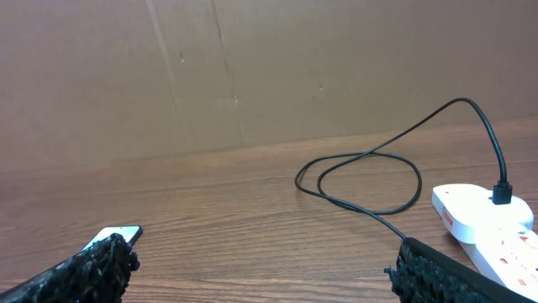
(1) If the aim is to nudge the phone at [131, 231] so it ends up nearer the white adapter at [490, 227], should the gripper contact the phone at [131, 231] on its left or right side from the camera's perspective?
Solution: left
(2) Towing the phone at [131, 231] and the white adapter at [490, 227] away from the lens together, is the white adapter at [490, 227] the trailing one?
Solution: yes
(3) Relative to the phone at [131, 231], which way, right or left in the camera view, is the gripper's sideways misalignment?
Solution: right
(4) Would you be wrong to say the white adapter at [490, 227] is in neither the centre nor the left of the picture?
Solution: no
